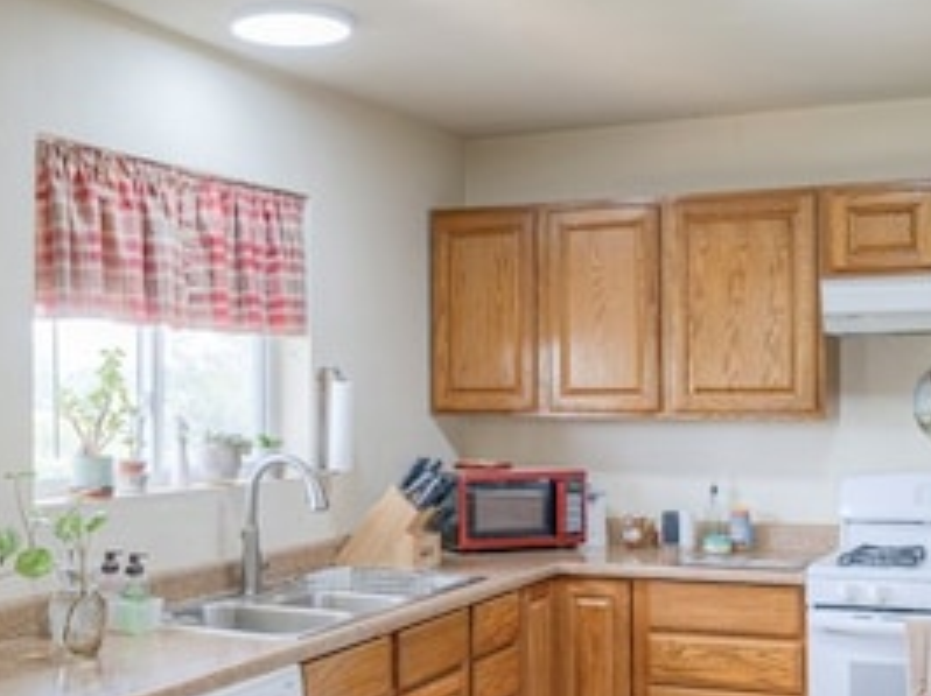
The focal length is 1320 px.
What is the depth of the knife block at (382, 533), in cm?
409.8
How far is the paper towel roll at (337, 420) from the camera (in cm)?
409.8
